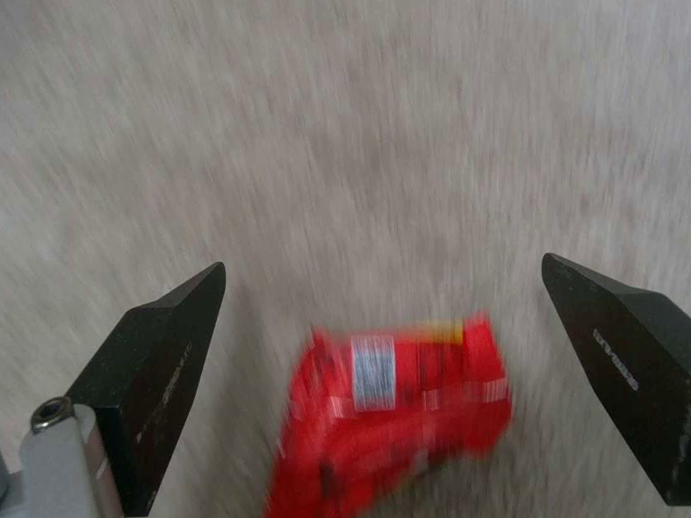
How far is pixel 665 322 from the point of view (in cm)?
8.8

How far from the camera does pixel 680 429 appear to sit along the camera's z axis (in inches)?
3.10

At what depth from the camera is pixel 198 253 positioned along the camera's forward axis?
0.171 metres

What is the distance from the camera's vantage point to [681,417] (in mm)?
79

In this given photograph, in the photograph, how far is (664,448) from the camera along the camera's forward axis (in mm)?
83
